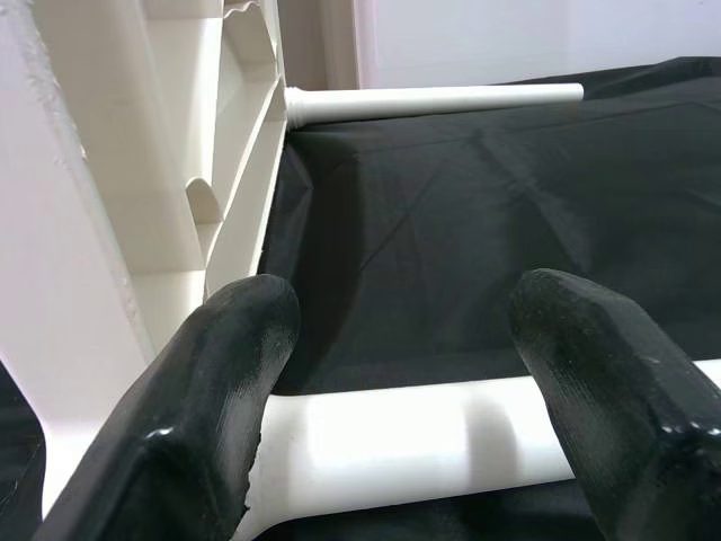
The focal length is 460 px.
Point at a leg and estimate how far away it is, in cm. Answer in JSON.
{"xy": [451, 445], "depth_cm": 13.8}
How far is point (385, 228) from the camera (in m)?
0.314
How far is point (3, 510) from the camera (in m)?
0.146
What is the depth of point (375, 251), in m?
0.287
